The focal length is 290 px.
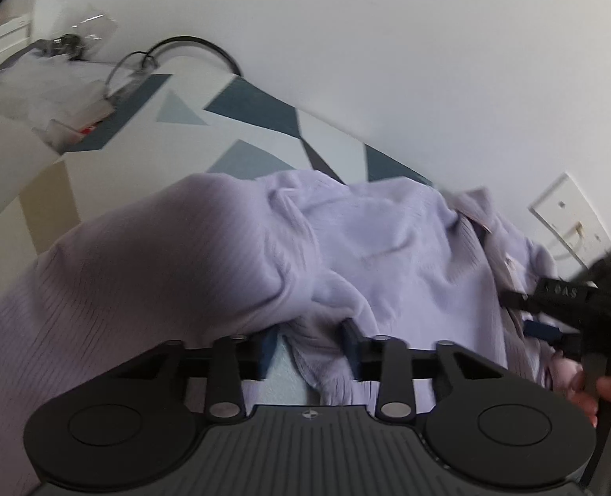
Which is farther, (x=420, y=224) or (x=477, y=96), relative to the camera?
(x=477, y=96)

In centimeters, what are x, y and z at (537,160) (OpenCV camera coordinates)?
(34.1, -13.1, 31.0)

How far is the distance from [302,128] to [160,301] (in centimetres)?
25.5

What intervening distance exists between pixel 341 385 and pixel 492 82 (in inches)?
14.40

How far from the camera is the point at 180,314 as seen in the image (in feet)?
0.379

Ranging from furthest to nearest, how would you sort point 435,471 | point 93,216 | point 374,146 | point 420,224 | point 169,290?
point 374,146 > point 420,224 > point 93,216 > point 169,290 > point 435,471

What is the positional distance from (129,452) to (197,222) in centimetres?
8.7

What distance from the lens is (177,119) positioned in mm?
240

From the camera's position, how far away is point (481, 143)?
1.054 feet

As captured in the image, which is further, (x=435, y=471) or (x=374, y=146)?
(x=374, y=146)

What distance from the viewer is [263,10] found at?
244mm

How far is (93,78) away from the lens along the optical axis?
0.736 feet

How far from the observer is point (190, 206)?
109 mm

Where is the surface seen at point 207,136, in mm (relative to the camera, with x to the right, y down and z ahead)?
(-90, -103, 242)

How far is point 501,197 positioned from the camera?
374 millimetres

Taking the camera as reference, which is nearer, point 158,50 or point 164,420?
point 164,420

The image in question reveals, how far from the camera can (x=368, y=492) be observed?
0.114 feet

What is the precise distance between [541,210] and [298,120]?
42.0 centimetres

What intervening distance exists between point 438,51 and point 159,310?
0.359 meters

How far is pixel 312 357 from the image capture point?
0.133 metres

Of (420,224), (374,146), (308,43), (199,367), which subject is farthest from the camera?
(374,146)

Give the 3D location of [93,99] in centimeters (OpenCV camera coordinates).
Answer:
(-22.1, -15.6, 21.0)

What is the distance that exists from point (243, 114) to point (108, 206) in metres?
0.174
